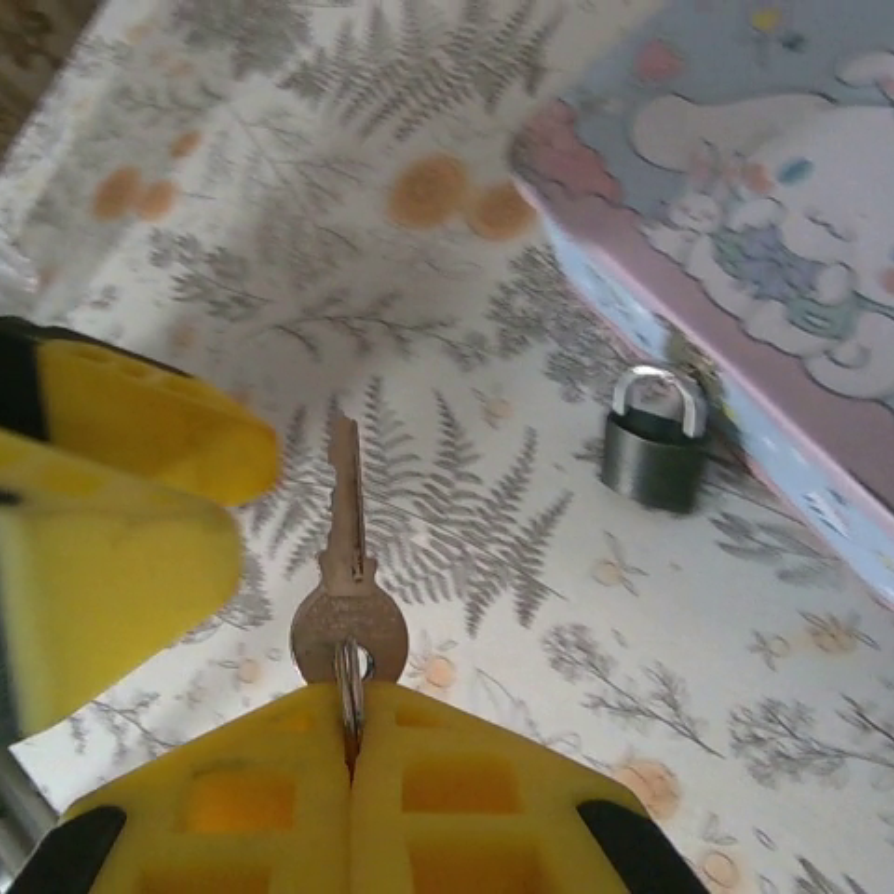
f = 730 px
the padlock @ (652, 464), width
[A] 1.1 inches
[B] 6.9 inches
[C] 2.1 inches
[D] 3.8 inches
A
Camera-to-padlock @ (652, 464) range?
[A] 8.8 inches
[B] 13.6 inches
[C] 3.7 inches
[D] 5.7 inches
A
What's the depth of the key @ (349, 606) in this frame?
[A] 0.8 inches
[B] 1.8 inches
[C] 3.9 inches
C
